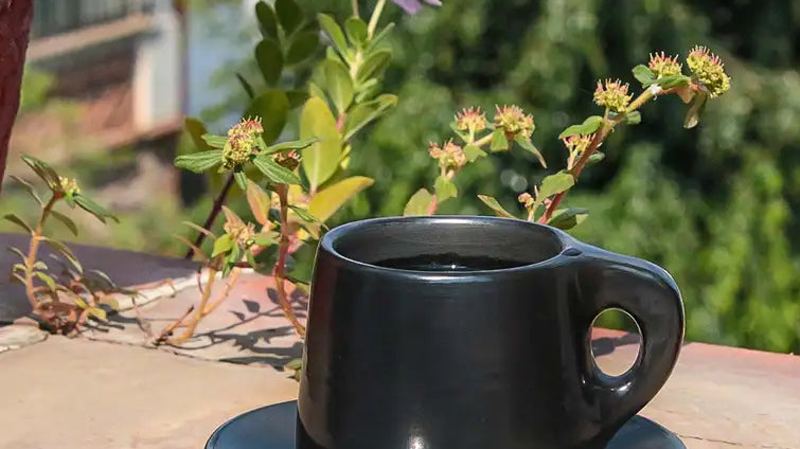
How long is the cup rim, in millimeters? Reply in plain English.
Based on the photo, the length of the cup rim is estimated at 74 millimetres.

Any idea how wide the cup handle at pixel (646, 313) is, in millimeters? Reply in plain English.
The width across the cup handle at pixel (646, 313) works out to 29 millimetres.

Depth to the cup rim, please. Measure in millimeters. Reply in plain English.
The distance between the camera and the cup rim comes out to 772 millimetres.

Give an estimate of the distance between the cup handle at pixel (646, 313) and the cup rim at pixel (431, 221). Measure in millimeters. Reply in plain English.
The cup handle at pixel (646, 313) and the cup rim at pixel (431, 221) sit about 76 millimetres from each other.

